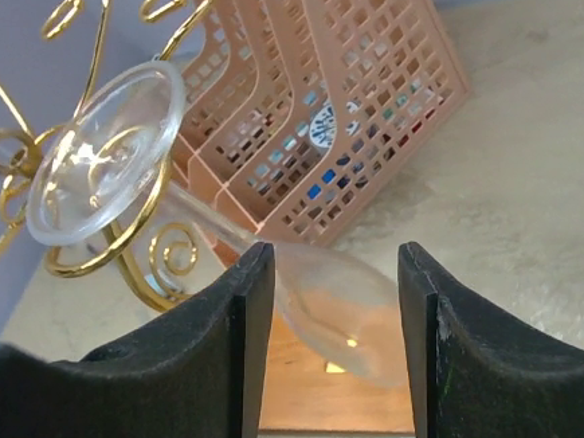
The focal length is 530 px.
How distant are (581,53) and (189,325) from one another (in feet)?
1.777

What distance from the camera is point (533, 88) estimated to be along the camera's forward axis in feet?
1.666

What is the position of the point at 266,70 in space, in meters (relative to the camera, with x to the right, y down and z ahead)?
(-0.028, -0.168, 0.596)

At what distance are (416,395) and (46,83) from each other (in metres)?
0.922

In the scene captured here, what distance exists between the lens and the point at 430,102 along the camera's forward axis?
1.724 ft

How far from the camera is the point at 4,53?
83.7 centimetres

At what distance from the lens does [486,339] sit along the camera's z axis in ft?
0.259

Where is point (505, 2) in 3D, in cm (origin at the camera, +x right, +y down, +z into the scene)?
(25.0, -25.5, 58.6)

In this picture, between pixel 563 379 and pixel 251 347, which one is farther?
pixel 251 347

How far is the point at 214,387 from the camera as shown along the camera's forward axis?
3.12 inches

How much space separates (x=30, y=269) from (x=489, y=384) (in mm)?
922

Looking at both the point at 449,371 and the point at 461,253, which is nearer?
the point at 449,371

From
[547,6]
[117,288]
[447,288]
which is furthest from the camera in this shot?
[117,288]

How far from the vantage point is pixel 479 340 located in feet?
0.259

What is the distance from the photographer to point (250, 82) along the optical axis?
68.7 cm

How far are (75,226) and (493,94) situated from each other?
1.576 feet

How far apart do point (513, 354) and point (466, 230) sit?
1.395 ft

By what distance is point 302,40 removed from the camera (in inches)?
20.07

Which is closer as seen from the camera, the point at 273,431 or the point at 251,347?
the point at 251,347

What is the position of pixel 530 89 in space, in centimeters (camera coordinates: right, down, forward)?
(24.2, -13.1, 50.9)

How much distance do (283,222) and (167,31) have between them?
58.2 centimetres

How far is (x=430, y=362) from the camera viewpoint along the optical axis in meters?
0.093

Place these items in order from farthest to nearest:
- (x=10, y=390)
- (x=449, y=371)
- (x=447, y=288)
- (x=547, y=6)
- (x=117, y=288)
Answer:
(x=117, y=288)
(x=547, y=6)
(x=447, y=288)
(x=449, y=371)
(x=10, y=390)
